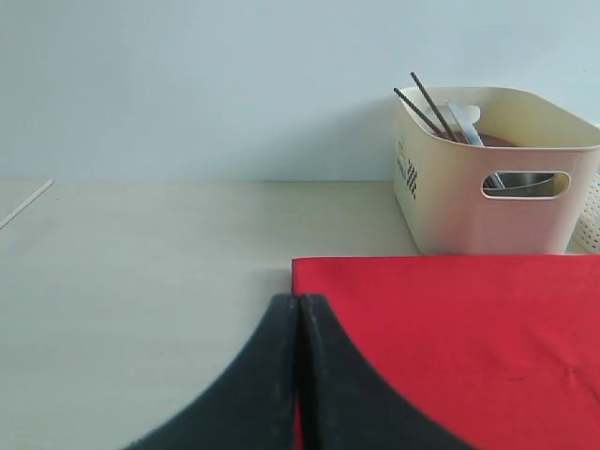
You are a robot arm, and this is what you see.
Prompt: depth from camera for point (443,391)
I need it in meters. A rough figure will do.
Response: ~0.34 meters

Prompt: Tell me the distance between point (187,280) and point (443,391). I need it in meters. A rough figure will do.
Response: ~0.27 meters

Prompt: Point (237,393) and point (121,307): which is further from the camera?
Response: point (121,307)

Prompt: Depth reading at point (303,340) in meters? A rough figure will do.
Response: ~0.09 meters

